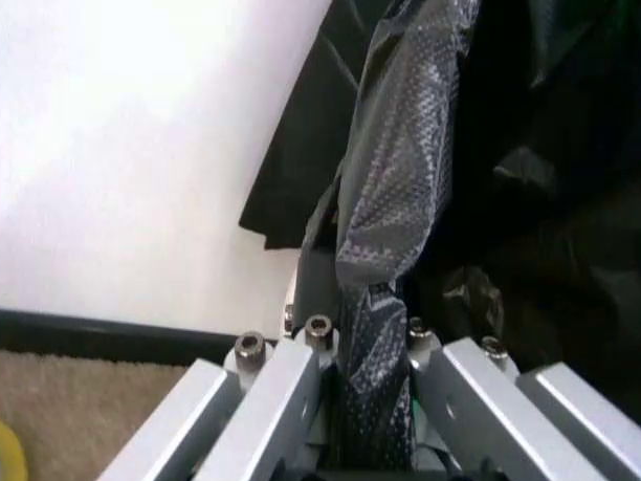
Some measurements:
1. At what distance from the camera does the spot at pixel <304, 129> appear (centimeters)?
About 26.4 cm.
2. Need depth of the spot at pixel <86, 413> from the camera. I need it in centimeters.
I'd say 37.9 cm.
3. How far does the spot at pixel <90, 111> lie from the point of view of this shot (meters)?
That's 0.270 m.
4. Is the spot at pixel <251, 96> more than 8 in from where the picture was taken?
yes
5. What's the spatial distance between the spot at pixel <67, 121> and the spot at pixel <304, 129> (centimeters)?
My estimate is 19.1 cm.
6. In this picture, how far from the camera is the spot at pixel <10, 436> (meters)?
It's about 0.307 m away.
